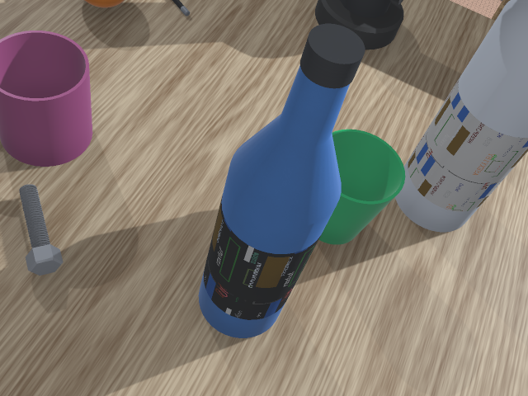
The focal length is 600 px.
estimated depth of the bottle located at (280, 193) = 365 millimeters.
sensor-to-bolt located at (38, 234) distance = 524 millimeters.
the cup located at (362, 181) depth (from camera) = 603 millimeters.
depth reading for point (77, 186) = 581 millimeters.
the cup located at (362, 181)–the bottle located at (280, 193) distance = 254 millimeters.
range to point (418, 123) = 725 millimeters.
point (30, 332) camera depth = 493 millimeters.
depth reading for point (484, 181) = 564 millimeters.
